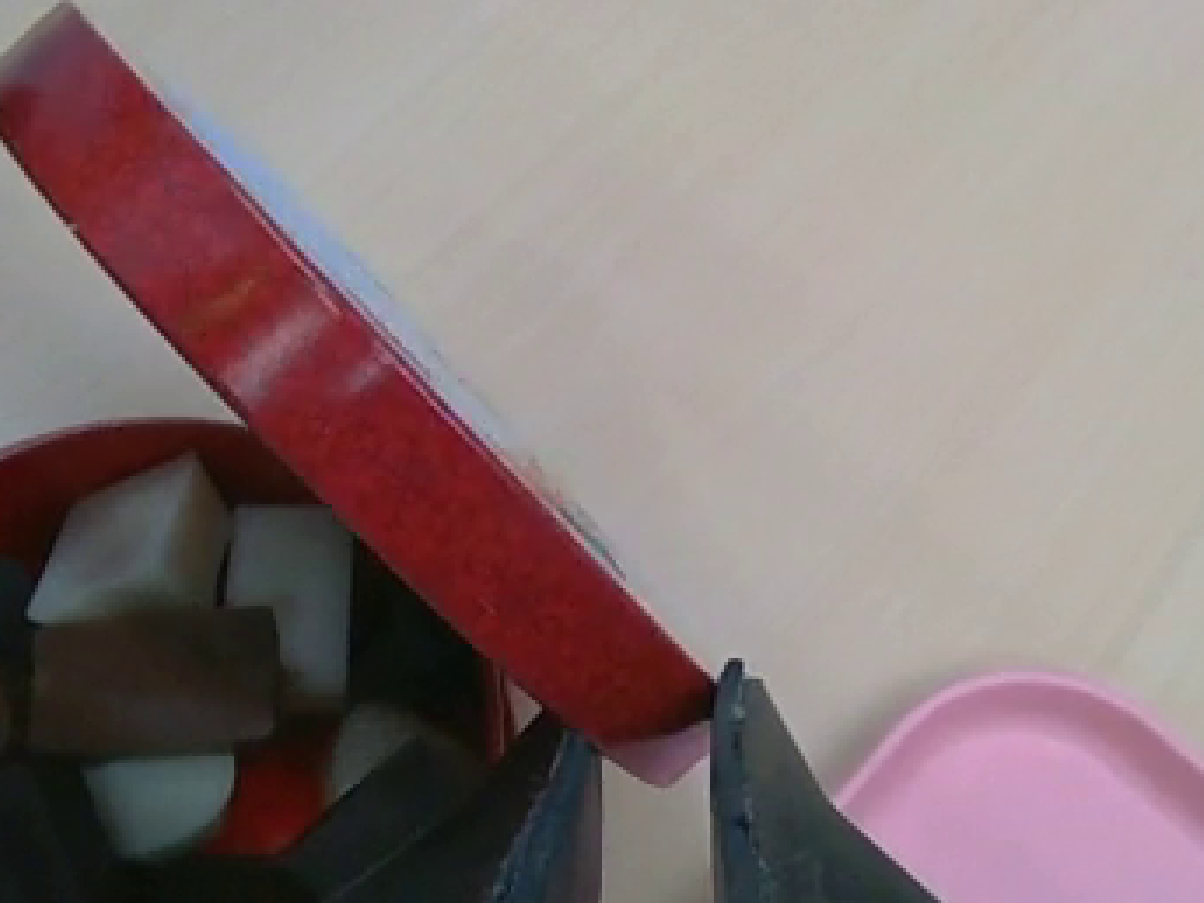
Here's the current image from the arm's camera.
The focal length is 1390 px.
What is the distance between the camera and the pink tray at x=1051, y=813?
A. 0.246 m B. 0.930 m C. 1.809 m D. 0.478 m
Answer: A
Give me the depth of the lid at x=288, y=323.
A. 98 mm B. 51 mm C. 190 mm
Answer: A
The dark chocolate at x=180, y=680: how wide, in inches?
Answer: 0.8 in.
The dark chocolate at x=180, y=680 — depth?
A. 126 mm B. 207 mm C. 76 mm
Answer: B
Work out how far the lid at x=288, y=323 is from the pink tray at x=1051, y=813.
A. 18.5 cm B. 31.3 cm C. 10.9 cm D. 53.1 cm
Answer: A
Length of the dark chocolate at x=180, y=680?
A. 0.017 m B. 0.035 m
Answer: B
